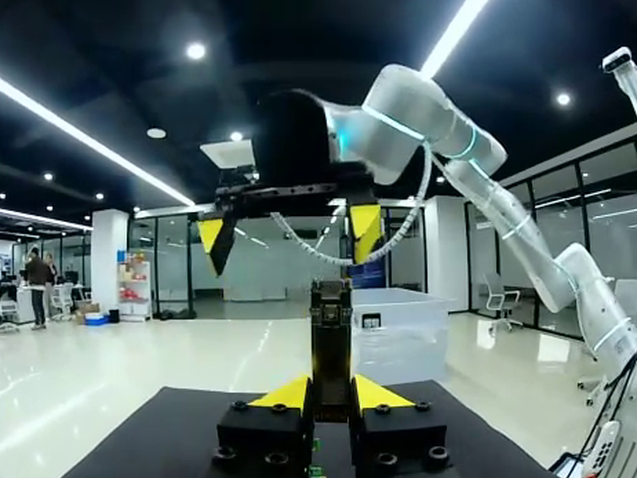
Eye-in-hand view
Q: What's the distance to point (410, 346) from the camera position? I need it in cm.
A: 220.3
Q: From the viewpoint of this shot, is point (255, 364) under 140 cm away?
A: no
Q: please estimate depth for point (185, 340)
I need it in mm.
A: 3820
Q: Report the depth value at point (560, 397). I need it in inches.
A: 56.6
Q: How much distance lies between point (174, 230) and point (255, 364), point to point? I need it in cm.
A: 393.6
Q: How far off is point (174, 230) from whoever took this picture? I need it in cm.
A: 564.8
